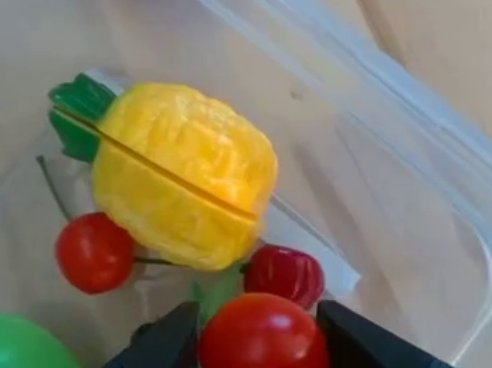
Were the photo printed and hung upside down on a wall, which of the small red round fruit at pixel 264,350 or the yellow fruit at pixel 182,170 would be seen nearer the ceiling?
the small red round fruit

Once the image is turned upside down by a half-turn rotation, is the yellow fruit at pixel 182,170 on the right or left of the small red round fruit at pixel 264,350?
right

Sliding the yellow fruit at pixel 182,170 away from the small red round fruit at pixel 264,350? Push it left or right, as the camera sees it?
left

